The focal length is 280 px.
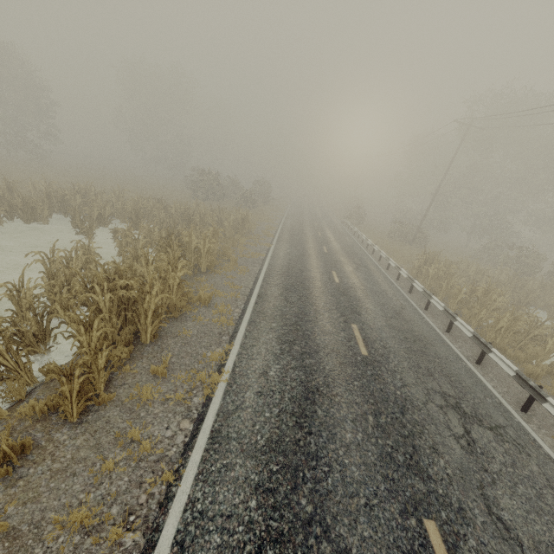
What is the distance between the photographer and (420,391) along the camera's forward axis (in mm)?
6906

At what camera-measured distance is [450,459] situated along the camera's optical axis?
17.1 ft

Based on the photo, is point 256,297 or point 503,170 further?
point 503,170

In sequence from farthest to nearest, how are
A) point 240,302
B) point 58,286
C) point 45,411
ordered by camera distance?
1. point 240,302
2. point 58,286
3. point 45,411

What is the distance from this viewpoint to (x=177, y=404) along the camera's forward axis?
5527 mm

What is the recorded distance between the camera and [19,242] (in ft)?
43.1

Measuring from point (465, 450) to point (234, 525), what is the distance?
4.65 meters

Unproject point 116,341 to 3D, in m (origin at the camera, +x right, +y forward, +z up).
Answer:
(-3.82, 6.60, -1.54)

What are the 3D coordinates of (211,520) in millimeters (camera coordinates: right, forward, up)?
(-872, 3697, -3252)

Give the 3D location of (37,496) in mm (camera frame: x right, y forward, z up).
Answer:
(-3235, 3744, -2966)

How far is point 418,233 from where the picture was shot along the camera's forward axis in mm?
29312

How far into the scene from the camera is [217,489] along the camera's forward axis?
4062 millimetres

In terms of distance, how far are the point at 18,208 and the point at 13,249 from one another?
2.77 m

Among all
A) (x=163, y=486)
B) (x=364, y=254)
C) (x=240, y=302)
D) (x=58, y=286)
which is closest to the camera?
(x=163, y=486)

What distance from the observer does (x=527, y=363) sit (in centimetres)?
959

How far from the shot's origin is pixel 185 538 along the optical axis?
11.4 feet

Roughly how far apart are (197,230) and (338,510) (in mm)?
14648

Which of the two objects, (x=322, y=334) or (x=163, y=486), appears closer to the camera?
(x=163, y=486)

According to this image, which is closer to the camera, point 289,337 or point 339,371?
point 339,371

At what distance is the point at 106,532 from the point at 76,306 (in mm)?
4843

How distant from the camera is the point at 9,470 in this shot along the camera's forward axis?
3834 mm
